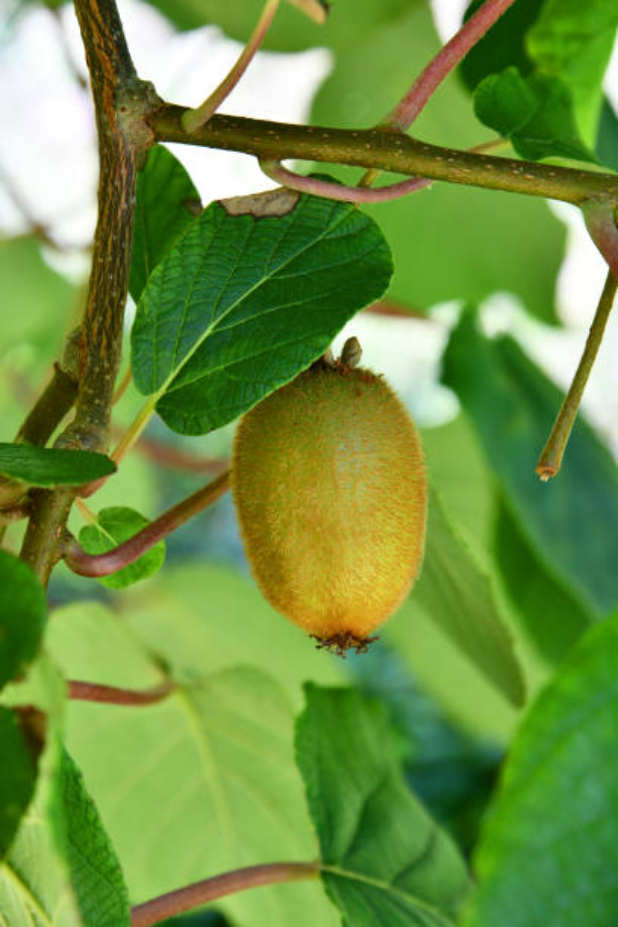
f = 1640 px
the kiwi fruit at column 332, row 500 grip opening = 39 millimetres
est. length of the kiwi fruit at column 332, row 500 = 62 millimetres
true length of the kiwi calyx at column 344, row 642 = 13 millimetres
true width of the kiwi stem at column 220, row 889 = 5 millimetres
